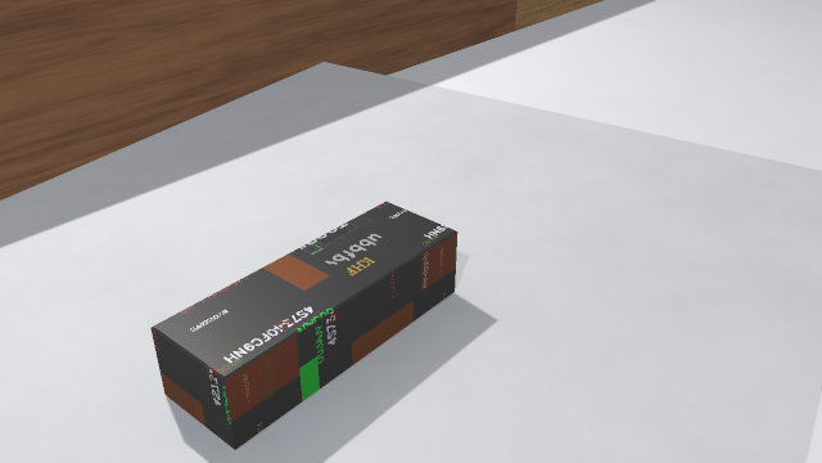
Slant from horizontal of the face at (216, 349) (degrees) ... 0
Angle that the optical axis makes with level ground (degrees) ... 31
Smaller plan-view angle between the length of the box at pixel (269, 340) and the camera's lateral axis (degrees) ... 50
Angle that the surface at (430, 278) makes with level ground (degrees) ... 90
